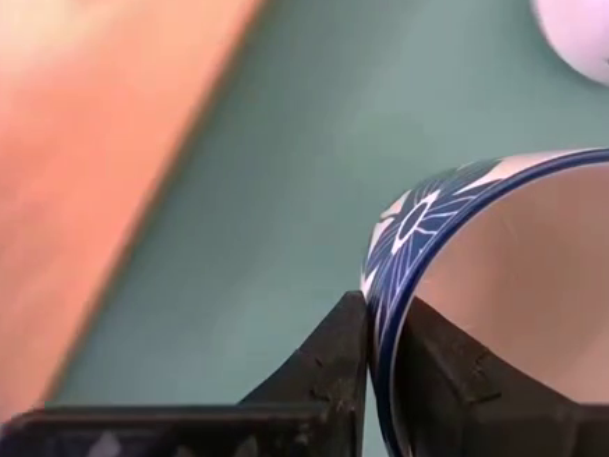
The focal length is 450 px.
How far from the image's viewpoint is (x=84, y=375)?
29.1 centimetres

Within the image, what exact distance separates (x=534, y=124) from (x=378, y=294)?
18.9cm

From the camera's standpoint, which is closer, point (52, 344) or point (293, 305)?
point (52, 344)

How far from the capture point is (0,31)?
20.5 centimetres

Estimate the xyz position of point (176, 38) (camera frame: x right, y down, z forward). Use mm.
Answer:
(-54, -81, 198)

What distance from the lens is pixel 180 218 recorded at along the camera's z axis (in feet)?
0.867

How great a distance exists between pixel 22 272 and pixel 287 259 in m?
0.131

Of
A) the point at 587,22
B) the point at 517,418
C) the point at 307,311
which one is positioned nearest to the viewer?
the point at 517,418

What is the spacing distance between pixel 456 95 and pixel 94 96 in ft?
0.578

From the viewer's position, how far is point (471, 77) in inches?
9.14

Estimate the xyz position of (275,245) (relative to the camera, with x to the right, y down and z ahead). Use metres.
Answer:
(-0.016, 0.010, 0.261)

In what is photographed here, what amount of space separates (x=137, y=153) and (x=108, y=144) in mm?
14

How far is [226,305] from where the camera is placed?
27.1cm

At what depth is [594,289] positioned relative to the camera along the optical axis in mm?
121

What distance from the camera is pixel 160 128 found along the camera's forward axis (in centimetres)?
20.6

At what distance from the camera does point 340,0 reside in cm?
23.3

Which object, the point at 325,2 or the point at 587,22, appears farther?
the point at 325,2

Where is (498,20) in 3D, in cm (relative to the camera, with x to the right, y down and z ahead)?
(10.0, -10.8, 22.5)

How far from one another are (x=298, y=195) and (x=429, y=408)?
19.2cm

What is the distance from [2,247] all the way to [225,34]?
146mm

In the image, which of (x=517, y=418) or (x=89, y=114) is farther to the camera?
(x=89, y=114)

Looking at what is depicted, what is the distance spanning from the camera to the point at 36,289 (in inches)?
8.92

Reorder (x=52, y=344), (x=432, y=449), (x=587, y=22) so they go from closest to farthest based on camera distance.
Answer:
(x=432, y=449)
(x=587, y=22)
(x=52, y=344)
